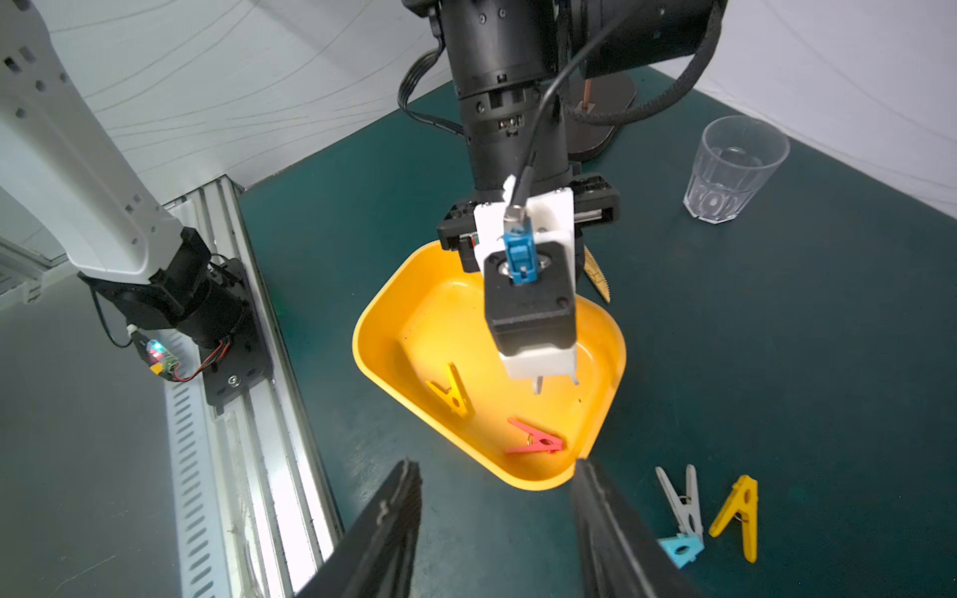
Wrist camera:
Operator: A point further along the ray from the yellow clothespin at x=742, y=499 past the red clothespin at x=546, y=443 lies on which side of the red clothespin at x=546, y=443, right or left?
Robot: Left.
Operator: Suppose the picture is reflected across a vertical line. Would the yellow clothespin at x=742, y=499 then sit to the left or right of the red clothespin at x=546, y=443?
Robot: Left.
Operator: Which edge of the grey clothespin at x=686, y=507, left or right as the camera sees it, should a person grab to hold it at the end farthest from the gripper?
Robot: Right.
